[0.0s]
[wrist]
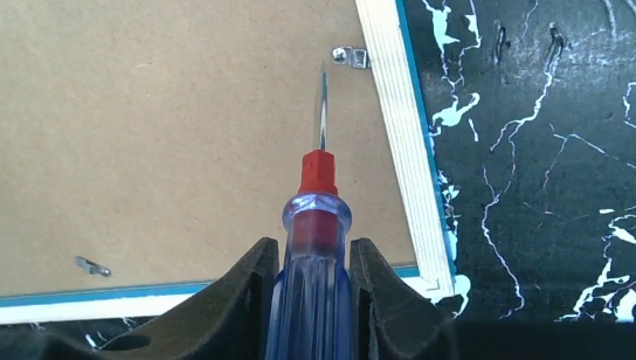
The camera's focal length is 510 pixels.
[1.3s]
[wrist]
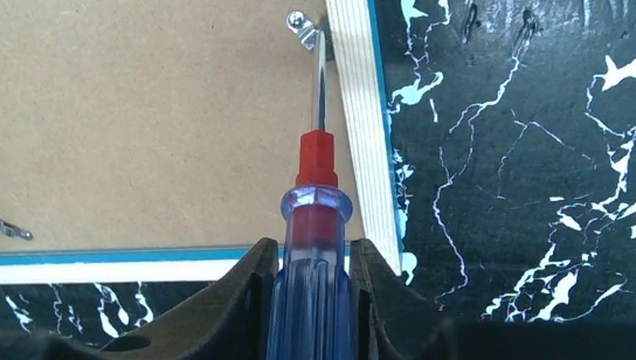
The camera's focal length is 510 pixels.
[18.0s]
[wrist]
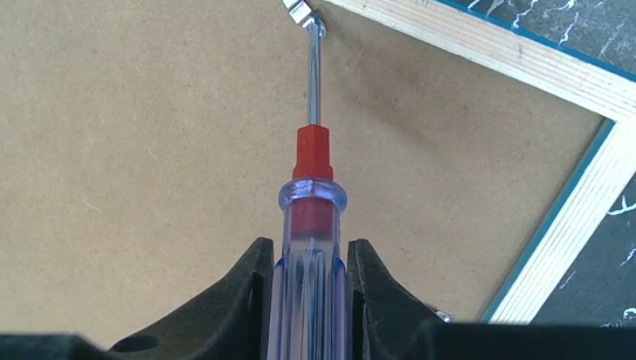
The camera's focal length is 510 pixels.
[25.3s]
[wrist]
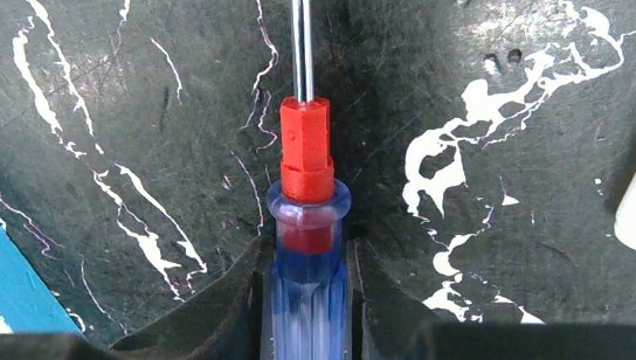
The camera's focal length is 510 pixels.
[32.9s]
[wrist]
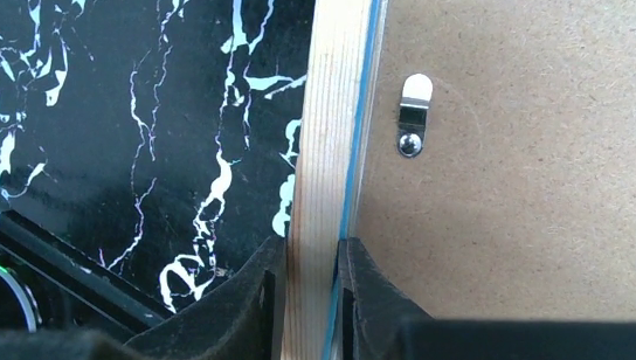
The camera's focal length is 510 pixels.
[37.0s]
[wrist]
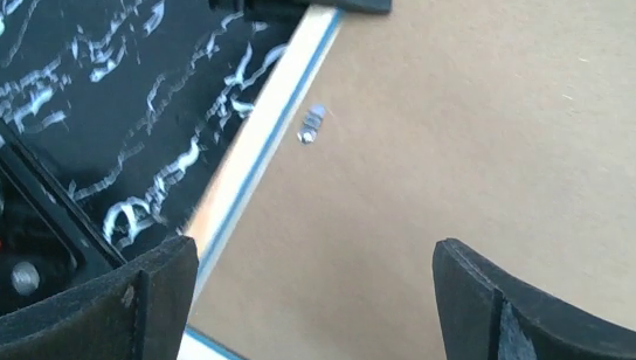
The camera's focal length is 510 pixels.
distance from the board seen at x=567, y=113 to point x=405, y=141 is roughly 0.083 m
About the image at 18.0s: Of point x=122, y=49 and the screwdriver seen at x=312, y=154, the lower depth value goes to the screwdriver seen at x=312, y=154.
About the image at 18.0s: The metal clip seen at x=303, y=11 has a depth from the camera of 0.197 m.
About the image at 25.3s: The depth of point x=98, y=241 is 0.164 m.
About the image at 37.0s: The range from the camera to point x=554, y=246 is 0.241 m.
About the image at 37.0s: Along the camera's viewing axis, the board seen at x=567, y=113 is 0.252 m out.
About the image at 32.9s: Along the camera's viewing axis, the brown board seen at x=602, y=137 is 0.159 m out.
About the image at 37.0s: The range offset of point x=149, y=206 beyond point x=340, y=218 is 0.083 m.
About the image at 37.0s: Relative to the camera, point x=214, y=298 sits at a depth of 0.264 m.
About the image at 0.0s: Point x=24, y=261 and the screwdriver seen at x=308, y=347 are 0.283 m apart.
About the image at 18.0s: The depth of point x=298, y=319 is 0.123 m.
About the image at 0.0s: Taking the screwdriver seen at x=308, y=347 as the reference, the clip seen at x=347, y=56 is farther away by 0.096 m.
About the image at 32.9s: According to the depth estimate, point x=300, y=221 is 0.147 m from the camera.
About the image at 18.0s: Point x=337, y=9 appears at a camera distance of 0.195 m.
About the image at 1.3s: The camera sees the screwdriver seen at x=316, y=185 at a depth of 0.147 m.
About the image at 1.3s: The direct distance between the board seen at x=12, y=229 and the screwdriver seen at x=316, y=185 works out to 0.226 m.
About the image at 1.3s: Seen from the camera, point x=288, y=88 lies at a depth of 0.212 m.
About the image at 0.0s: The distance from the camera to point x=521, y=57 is 0.206 m.
